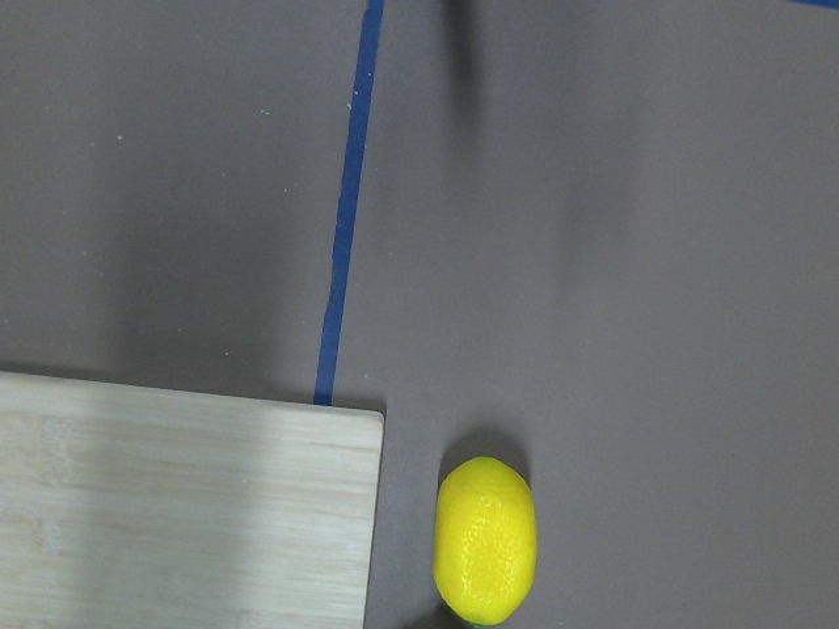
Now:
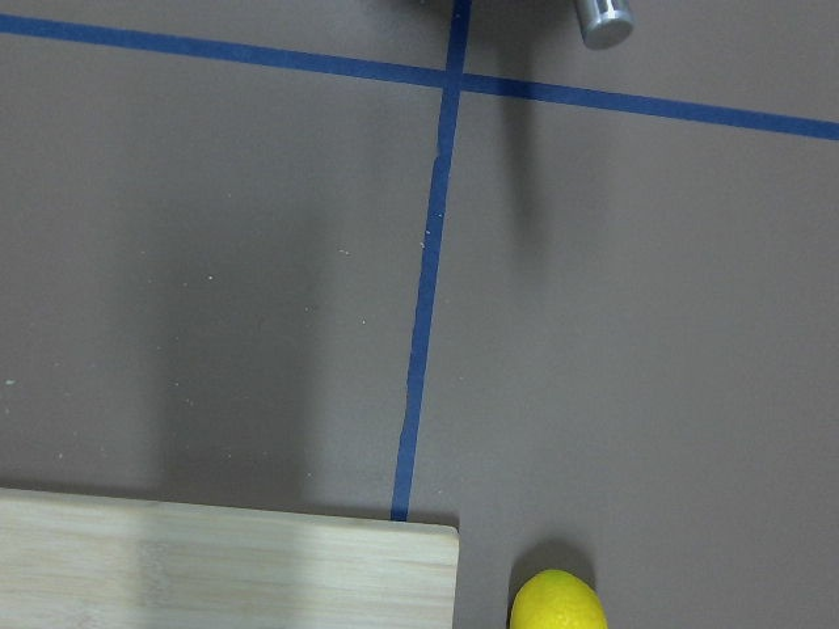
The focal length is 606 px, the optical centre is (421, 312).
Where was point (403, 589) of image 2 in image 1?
[322, 473]
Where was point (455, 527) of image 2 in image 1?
[380, 410]
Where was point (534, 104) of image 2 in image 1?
out of view
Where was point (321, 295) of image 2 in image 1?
[240, 160]
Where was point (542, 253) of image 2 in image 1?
[479, 119]
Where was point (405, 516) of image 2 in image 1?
[329, 399]
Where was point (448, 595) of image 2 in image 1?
[369, 480]
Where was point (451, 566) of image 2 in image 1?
[373, 450]
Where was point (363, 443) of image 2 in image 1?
[285, 321]
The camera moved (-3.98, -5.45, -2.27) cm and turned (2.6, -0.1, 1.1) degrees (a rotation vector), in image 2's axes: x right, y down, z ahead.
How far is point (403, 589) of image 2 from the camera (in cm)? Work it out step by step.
In image 1: (322, 473)
Lens distortion: small
Corrected for the turn = (322, 473) rotated by (-2.6, 0.1, -1.1) degrees = (325, 505)
Disparity in y = 505 - 589 = -84 px
Pixels from centre = 505 - 312 = 193 px
Depth = (focal length × move down - pixels from centre × move ahead) / disparity = (606 × (-5.45) - 193 × (-2.27)) / (-84) = (-3302.7 - (-438.11)) / (-84) = -2864.59 / (-84) = 34.1 cm
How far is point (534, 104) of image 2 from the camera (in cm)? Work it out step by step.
In image 1: out of view, so can't triangulate
Estimated depth ≈ 34.7 cm
